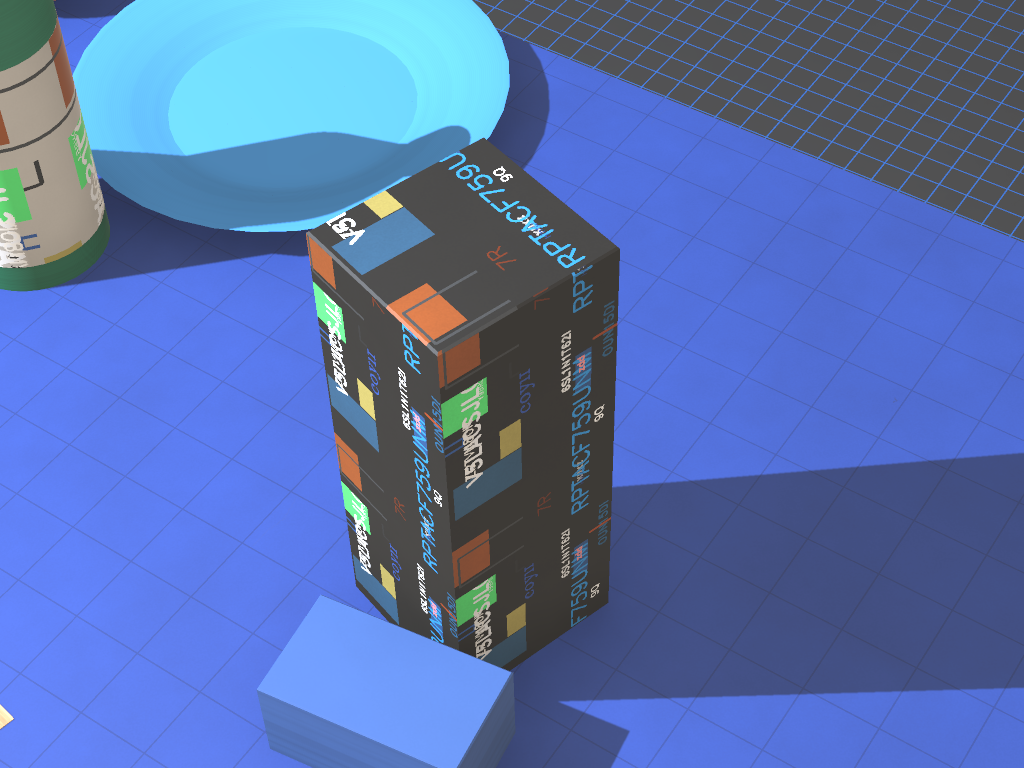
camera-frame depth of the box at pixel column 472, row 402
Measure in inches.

22.4

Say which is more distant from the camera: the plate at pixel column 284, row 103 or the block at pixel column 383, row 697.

plate

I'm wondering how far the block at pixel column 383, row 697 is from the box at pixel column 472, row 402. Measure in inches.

5.1

